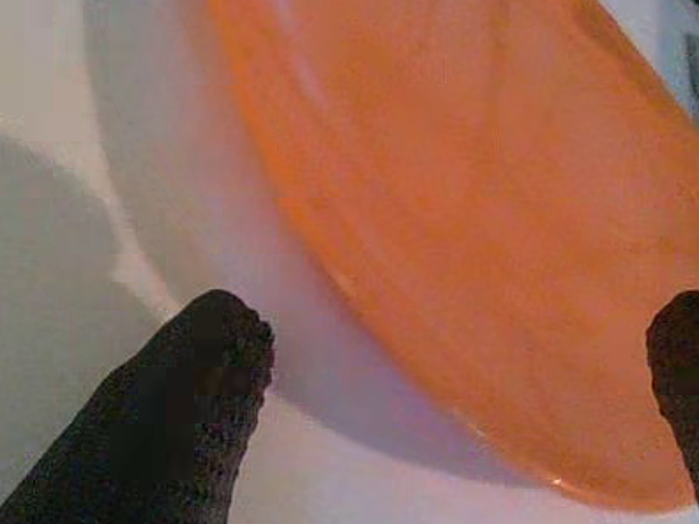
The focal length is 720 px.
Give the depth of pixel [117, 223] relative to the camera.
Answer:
0.121 m
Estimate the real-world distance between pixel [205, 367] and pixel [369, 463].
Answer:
0.056 m
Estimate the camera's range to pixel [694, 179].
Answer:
0.252 m
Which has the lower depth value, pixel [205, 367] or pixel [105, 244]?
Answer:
pixel [205, 367]
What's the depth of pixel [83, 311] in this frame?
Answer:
0.112 m
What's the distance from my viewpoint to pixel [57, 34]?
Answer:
0.130 m
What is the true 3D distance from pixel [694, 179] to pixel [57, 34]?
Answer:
0.214 m
